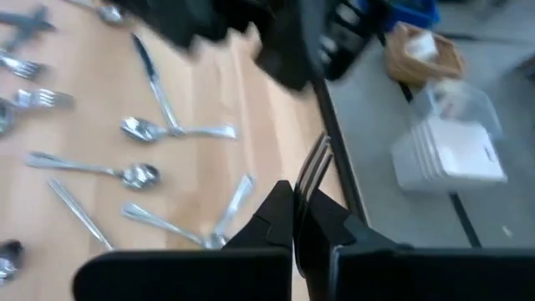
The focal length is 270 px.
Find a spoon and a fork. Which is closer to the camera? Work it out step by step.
Spoon: pixel (140, 176), depth: about 38.0 cm
Fork: pixel (27, 69), depth: about 41.9 cm
Depths: 38.0 < 41.9
Closer: spoon
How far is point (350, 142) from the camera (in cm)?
162.8
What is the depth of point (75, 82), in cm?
43.6
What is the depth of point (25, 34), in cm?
44.8
